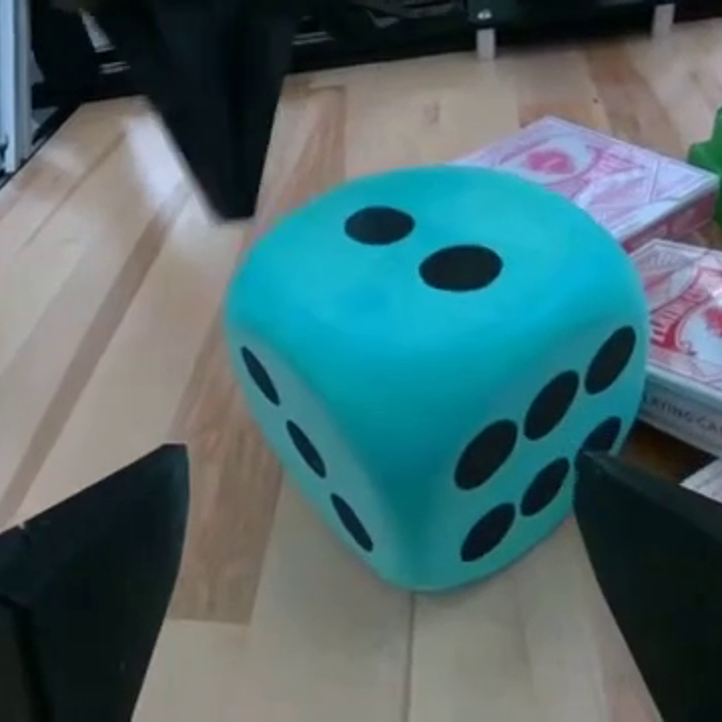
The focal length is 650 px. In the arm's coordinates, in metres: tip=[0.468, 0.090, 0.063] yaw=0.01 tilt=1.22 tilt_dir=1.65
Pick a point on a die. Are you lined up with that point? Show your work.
Die: at (434, 372)
Where the gripper would land if lowered vertically: (426, 670)
Offset right in the image ≈ 0.010 m
Offset up in the image ≈ 0.021 m
Image right, in the arm's axes = (cos(yaw), sin(yaw)) = (cos(0.01), sin(0.01)) = (1.000, 0.010)
Image up, in the arm's axes = (-sin(yaw), cos(yaw)) = (-0.010, 1.000)
Move = offset right × image right + offset up × image up = 0.010 × (1.000, 0.010) + 0.021 × (-0.010, 1.000) = (0.010, 0.021) m
Goal = tip + move = (0.468, 0.090) + (0.010, 0.021) = (0.478, 0.111) m
Length of the move = √(0.010² + 0.021²) = 0.023 m
Lined up (within 0.02 m)? 0.023 ≥ 0.02, so no
